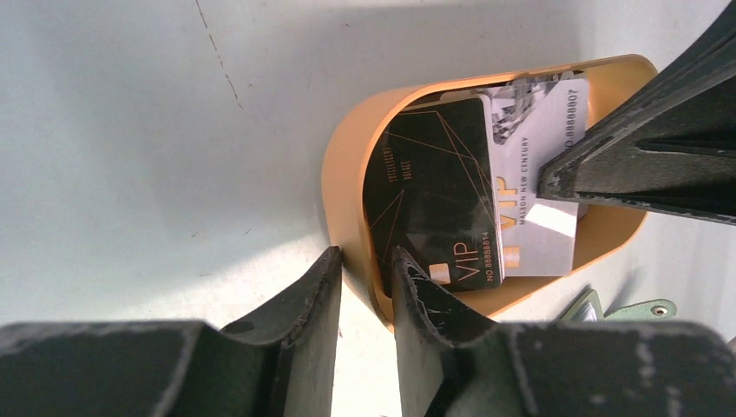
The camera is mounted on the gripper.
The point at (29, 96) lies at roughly 10.9 cm from the camera.
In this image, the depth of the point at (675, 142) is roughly 12.8 cm.
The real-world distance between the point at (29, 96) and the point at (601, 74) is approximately 24.1 cm.
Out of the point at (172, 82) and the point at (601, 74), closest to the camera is the point at (172, 82).
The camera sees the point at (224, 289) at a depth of 14.8 cm.
